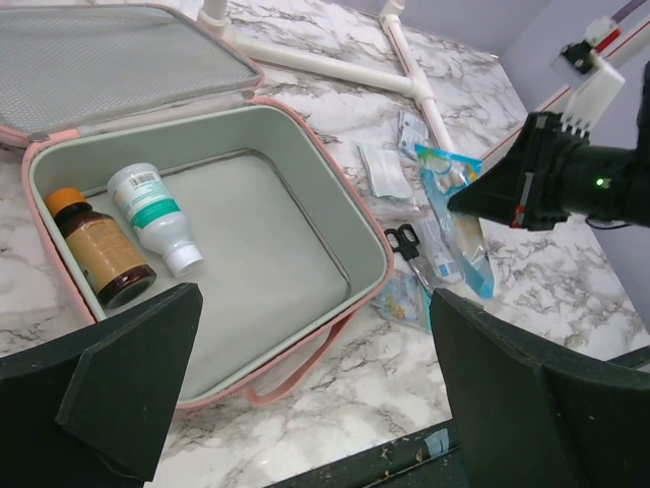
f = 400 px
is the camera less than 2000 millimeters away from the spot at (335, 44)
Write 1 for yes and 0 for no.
1
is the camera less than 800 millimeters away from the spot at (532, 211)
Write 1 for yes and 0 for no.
1
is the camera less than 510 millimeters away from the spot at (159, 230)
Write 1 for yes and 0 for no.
1
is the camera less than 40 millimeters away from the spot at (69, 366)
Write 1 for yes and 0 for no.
0
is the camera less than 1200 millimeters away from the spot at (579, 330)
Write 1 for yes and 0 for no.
1
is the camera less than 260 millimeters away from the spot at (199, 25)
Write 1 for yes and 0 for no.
0
